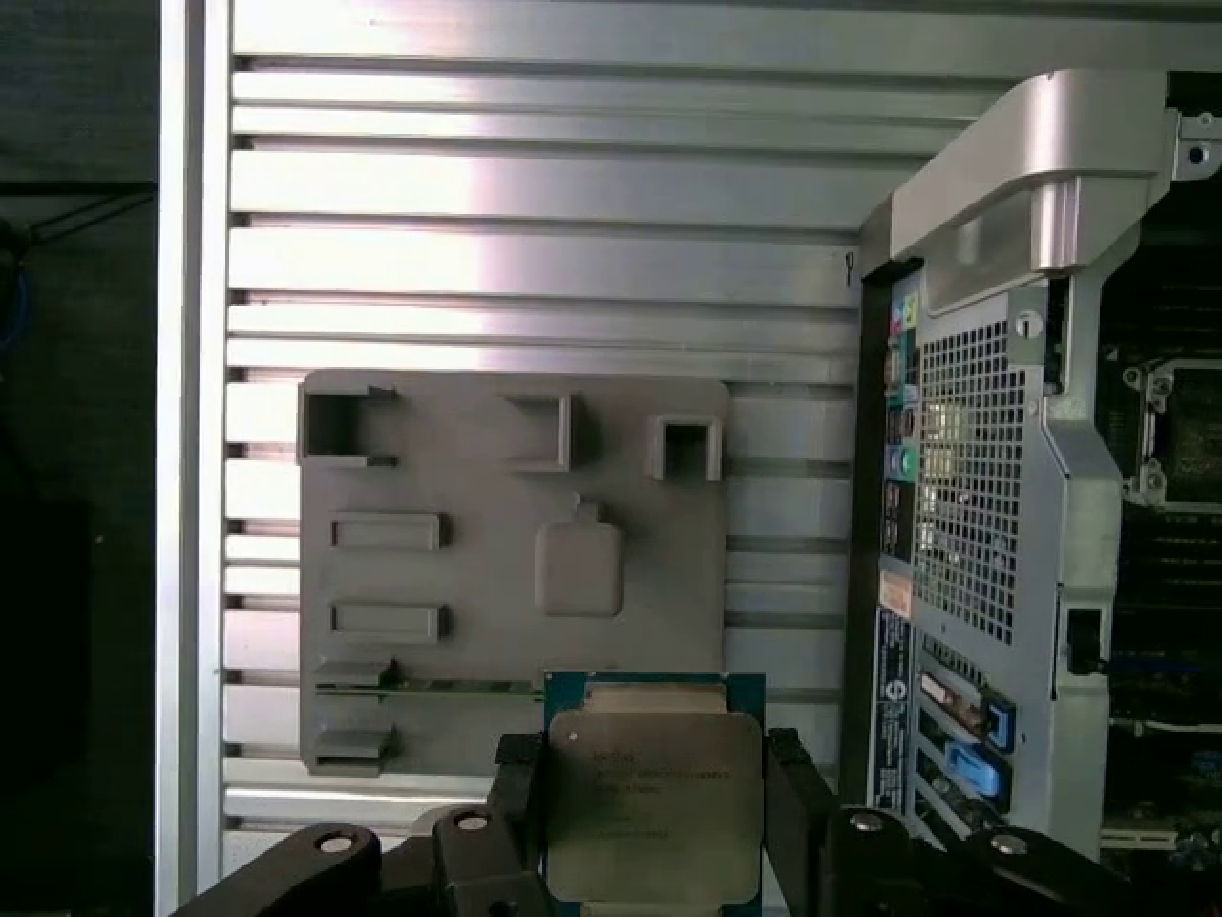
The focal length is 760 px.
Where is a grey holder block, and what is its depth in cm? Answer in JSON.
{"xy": [579, 553], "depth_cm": 24.8}
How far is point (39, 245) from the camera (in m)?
1.246
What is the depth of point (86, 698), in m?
1.261
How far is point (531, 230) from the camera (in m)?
0.390
